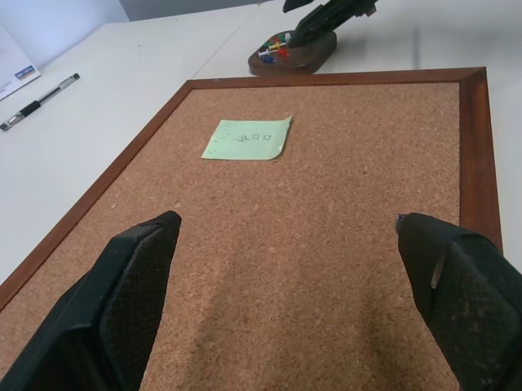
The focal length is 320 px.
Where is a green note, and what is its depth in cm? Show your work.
Pixel: (238, 140)
Opposite edges: (210, 141), (285, 137)
Size in pixels = √((285 - 210)² + (141 - 137)²) = 75 px
Actual size ≈ 6.6 cm
Depth = focal length × actual size / size in pixels = 320 × 6.6 / 75 = 28.2 cm
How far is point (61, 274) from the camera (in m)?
0.216
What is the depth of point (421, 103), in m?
0.245
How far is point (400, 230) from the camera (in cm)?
9.8
